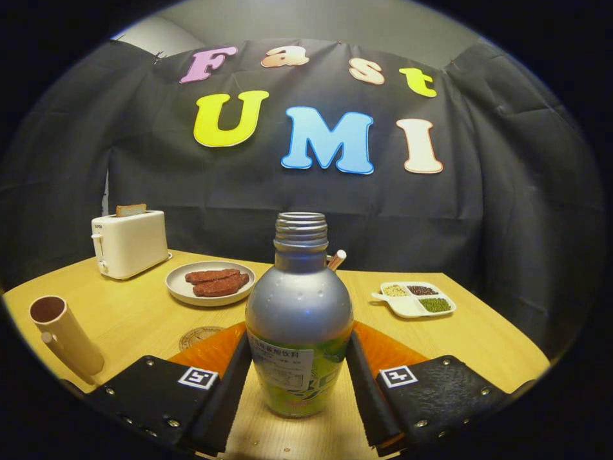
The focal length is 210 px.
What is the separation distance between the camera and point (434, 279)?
0.504 metres

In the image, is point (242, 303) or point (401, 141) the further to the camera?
point (401, 141)

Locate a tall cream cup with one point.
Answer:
[68, 337]

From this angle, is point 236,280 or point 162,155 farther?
point 162,155

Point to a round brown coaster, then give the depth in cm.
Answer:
(199, 334), 22.1 cm

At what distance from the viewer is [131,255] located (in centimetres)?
37.5

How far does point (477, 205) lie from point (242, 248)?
0.938 m

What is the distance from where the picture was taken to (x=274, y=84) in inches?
24.86

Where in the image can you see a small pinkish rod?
(336, 259)

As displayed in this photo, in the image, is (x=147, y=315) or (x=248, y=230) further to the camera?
(x=248, y=230)

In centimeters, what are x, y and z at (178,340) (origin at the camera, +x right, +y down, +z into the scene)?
(-16.7, 16.4, 20.1)

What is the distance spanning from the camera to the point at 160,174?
25.85 inches

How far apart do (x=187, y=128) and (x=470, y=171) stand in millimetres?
1152

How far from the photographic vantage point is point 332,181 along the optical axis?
0.666 meters

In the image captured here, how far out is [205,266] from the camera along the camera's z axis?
1.486 feet

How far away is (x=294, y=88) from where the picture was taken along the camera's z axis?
0.634m

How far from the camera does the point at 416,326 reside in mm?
288

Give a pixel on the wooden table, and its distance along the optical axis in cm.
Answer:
(141, 314), 24.3 cm

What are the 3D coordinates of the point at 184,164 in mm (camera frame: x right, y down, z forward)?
(-450, -286, 654)

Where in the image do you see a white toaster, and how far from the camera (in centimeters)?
(130, 242), 37.0 centimeters

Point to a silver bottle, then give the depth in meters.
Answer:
(300, 308), 0.092 meters

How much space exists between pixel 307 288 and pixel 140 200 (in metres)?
0.902

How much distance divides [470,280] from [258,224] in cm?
88.9
